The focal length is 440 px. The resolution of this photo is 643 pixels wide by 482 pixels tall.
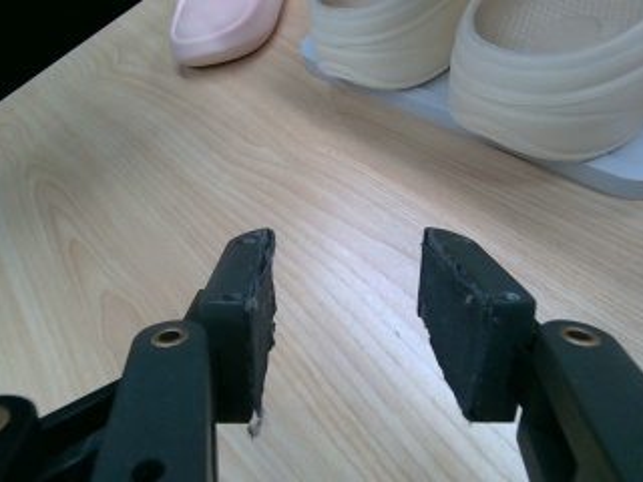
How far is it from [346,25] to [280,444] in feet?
0.66

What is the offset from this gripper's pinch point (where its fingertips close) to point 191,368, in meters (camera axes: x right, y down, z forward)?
(-0.026, 0.010, -0.049)

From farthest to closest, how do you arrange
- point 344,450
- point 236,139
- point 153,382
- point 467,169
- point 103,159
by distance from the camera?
point 103,159
point 236,139
point 467,169
point 344,450
point 153,382

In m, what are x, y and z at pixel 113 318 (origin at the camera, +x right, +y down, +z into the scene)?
(-0.114, 0.042, 0.236)

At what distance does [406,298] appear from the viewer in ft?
0.64

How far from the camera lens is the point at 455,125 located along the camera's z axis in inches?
9.36

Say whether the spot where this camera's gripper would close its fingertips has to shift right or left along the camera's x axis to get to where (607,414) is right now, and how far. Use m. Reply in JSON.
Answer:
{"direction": "right", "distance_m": 0.028}

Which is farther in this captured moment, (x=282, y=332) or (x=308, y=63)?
(x=308, y=63)

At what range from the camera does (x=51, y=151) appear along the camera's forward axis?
1.143 feet

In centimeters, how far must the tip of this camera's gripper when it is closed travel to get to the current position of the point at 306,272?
10.6

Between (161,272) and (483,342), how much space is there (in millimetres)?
208

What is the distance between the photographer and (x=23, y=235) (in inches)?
11.72

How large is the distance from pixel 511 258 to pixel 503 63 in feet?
0.27

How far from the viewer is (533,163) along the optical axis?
216 mm

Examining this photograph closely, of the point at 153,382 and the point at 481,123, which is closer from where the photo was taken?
the point at 153,382

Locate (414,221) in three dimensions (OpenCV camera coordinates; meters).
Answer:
(0.046, -0.009, 0.216)

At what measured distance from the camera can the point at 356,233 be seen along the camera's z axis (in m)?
0.22

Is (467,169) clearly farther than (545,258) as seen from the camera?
Yes

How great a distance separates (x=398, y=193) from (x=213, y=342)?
169mm

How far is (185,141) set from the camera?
0.30m

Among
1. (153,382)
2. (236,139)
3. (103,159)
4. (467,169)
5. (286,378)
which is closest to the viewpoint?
(153,382)

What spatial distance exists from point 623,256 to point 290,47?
262mm

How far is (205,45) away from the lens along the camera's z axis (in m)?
0.32

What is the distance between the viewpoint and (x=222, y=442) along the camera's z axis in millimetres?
182

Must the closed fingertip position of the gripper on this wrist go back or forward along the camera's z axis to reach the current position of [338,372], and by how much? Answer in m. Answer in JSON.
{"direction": "forward", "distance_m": 0.073}

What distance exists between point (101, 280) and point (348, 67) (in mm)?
188

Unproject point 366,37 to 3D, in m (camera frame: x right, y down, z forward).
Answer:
(0.023, -0.104, 0.223)
